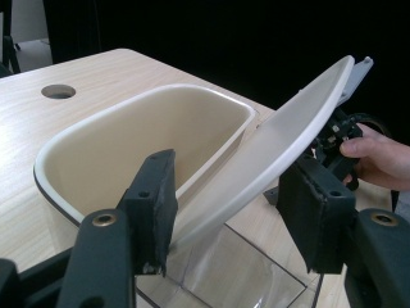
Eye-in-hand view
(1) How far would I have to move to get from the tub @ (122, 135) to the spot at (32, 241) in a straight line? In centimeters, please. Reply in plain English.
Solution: The distance from the tub @ (122, 135) to the spot at (32, 241) is 13.9 cm.
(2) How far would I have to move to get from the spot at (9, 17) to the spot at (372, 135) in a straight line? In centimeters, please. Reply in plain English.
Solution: The distance from the spot at (9, 17) to the spot at (372, 135) is 104.6 cm.
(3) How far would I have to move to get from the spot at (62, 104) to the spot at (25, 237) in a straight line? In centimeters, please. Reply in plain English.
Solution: The distance from the spot at (62, 104) to the spot at (25, 237) is 23.1 cm.
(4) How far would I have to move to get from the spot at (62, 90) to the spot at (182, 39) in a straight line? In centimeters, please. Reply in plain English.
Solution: The distance from the spot at (62, 90) to the spot at (182, 39) is 57.8 cm.
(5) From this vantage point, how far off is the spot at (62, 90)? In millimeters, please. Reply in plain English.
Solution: The estimated depth of the spot at (62, 90) from the camera is 441 mm.
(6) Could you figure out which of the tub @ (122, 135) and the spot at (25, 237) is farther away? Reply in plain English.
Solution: Between the spot at (25, 237) and the tub @ (122, 135), the one that lies farther from the camera is the spot at (25, 237).
